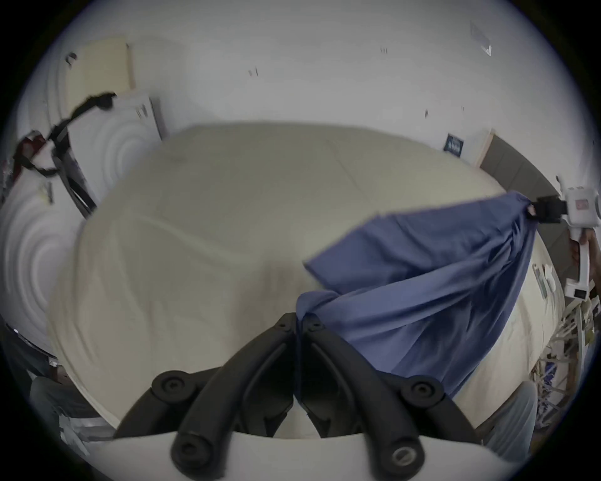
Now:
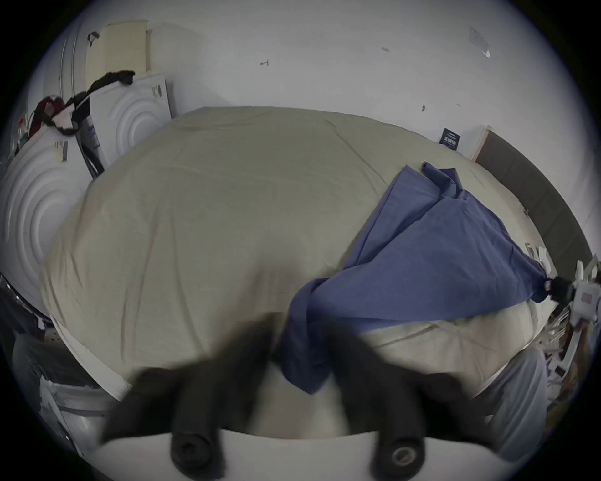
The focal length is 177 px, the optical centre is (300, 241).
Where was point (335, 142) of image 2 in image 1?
[337, 176]
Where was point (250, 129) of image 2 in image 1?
[240, 162]
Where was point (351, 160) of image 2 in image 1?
[358, 206]
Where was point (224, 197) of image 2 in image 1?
[216, 283]
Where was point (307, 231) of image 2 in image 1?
hidden
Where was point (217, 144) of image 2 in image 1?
[203, 188]
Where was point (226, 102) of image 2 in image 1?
[216, 117]
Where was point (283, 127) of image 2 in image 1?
[277, 157]
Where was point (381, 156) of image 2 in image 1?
[389, 192]
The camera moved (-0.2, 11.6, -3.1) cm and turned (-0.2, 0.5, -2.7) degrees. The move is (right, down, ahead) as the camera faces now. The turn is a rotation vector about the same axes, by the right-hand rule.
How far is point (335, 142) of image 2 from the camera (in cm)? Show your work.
Same point in image 1: (337, 176)
Lens distortion: too large to triangulate
Estimated depth ≈ 41.9 cm
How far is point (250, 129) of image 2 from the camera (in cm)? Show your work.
Same point in image 1: (240, 162)
Lens distortion: too large to triangulate
Estimated depth ≈ 44.3 cm
